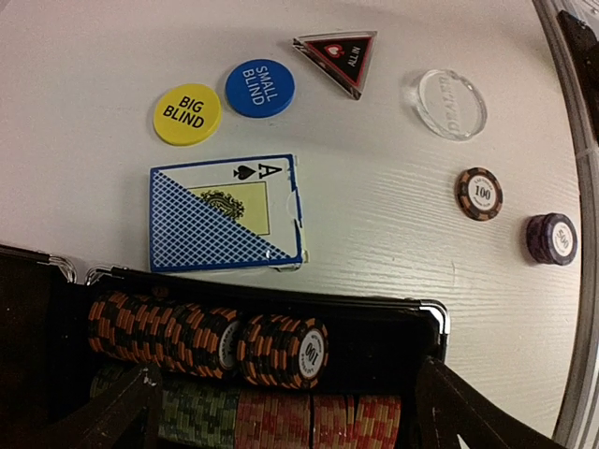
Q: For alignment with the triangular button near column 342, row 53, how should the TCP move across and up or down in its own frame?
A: right by 1.6 inches and up by 4.3 inches
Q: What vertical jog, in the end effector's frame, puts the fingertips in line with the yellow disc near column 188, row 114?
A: up by 2.6 inches
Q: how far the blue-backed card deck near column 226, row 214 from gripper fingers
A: 4.3 inches
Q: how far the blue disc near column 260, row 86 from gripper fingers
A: 7.6 inches
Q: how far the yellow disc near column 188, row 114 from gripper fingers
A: 7.3 inches
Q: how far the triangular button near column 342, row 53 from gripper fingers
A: 8.8 inches
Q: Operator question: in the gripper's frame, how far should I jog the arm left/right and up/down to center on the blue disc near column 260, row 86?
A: left by 0.8 inches and up by 3.2 inches
